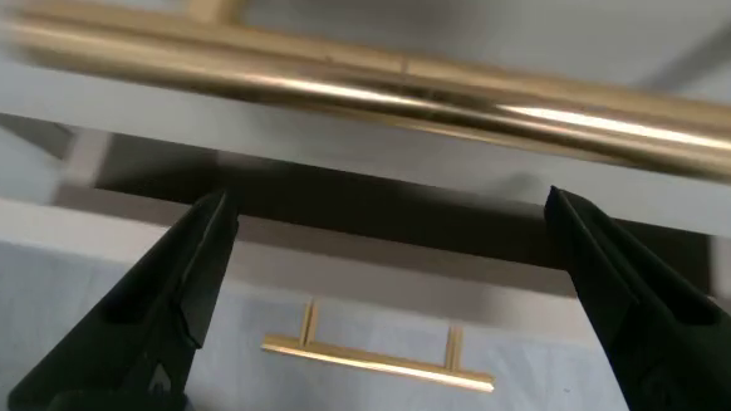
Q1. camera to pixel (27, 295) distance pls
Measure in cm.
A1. 70.5cm

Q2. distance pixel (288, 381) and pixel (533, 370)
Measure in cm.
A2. 38.7cm

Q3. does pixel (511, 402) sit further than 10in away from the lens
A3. yes

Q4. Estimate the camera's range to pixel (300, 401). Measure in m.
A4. 0.635m

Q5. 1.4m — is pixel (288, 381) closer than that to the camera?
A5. yes

